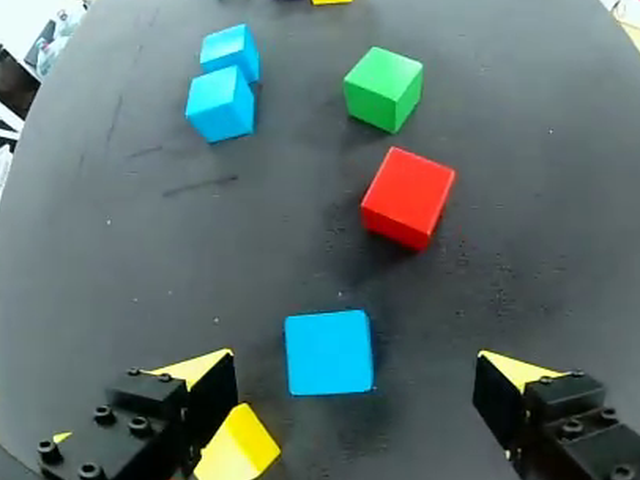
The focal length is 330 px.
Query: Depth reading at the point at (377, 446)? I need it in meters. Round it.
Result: about 0.13 m
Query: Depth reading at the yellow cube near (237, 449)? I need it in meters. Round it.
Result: about 0.11 m
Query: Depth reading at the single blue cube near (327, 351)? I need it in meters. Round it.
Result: about 0.12 m
